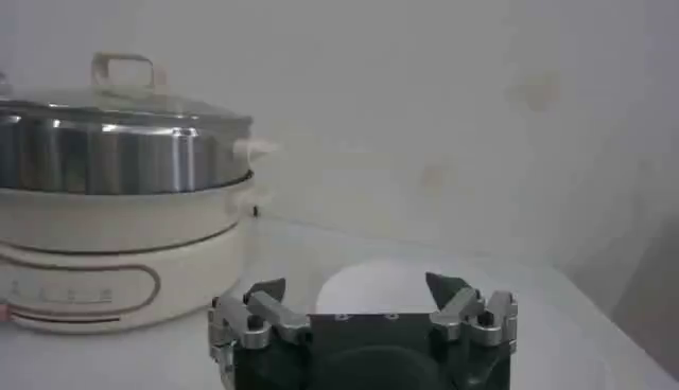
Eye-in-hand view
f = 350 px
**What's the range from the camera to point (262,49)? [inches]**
27 in

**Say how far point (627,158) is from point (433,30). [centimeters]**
41 cm

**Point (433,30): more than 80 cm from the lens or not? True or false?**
false

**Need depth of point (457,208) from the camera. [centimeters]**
68 cm

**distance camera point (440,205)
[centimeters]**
69 cm

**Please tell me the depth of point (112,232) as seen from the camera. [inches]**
13 in

